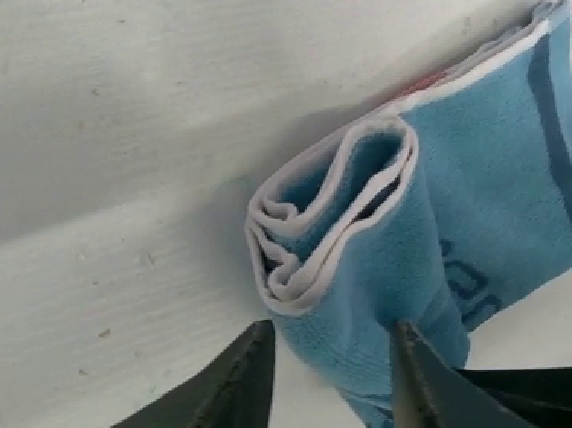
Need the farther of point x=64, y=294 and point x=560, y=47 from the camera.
point x=560, y=47

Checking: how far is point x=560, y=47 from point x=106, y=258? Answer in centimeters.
18.7 centimeters

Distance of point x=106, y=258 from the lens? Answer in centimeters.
19.3 centimeters

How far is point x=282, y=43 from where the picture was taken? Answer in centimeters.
19.0 centimeters

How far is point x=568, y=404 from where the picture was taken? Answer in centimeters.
17.7 centimeters

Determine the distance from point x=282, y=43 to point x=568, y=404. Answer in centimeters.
14.6 centimeters

